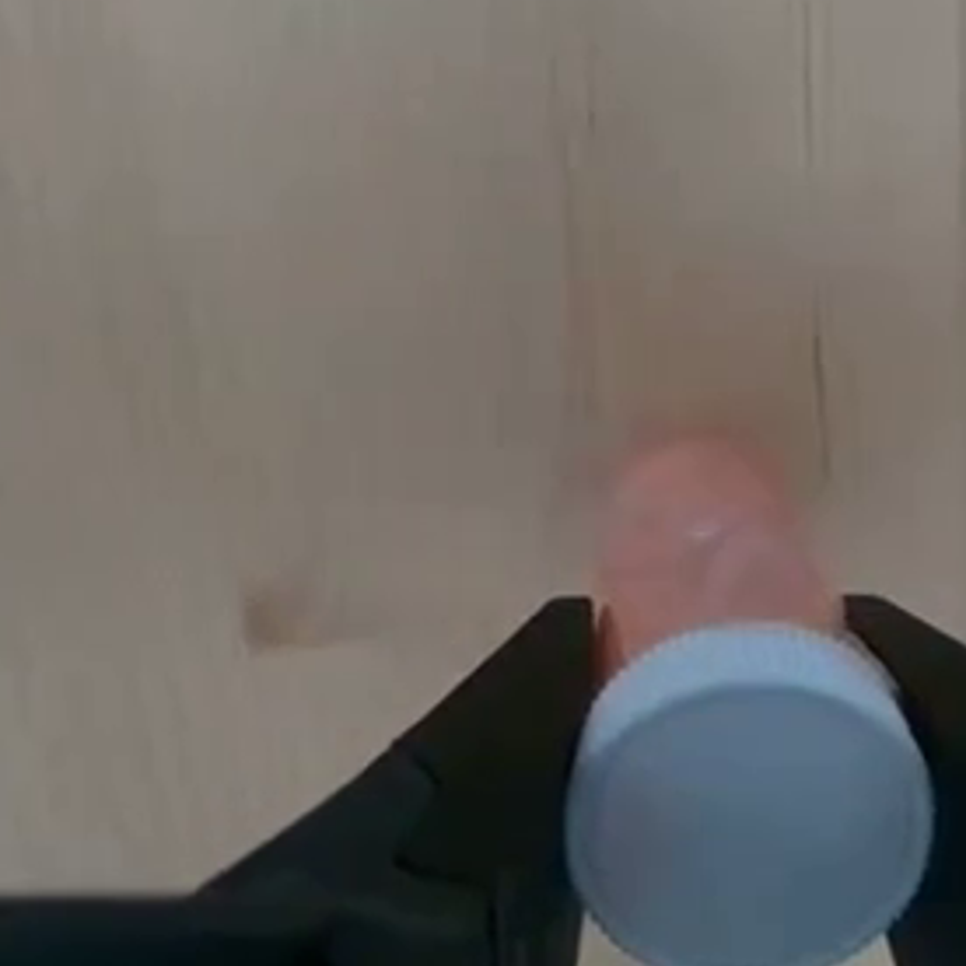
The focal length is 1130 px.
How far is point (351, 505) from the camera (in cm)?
14.2
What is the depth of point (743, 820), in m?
0.081
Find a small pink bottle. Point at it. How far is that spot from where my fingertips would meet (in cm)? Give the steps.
Where the fingertips would meet: at (720, 639), depth ≈ 10.9 cm
Small pink bottle: at (750, 796), depth ≈ 8.0 cm
Ahead = object depth - fingertip depth = 8.0 - 10.9 = -2.9 cm
Right of the fingertips ≈ -0.1 cm
Down from the fingertips ≈ 0.6 cm
Total distance = √(ahead² + right² + down²) = √((-2.9)² + (-0.1)² + 0.6²) = 3.0 cm
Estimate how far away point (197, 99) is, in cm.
12.9
